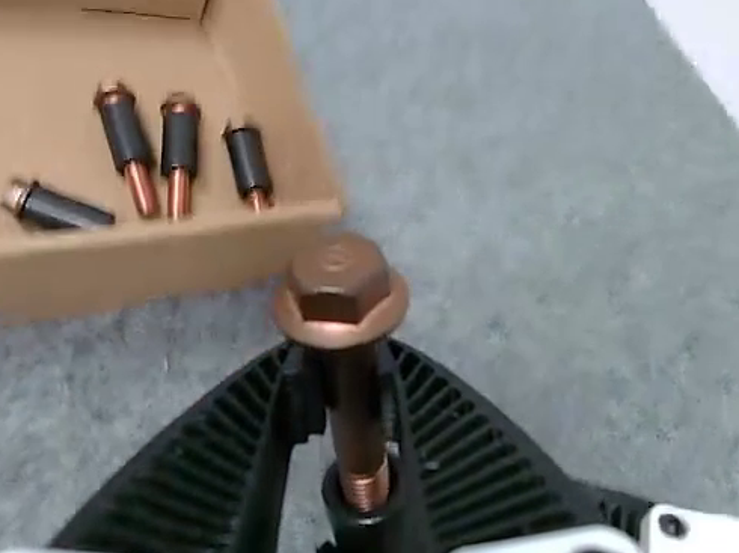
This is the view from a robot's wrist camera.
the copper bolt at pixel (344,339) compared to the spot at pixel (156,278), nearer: copper bolt at pixel (344,339)
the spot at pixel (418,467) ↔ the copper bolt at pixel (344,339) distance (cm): 2.5
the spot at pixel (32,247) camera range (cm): 25.5
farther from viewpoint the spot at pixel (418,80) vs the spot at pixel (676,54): spot at pixel (676,54)
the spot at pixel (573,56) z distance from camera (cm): 56.6
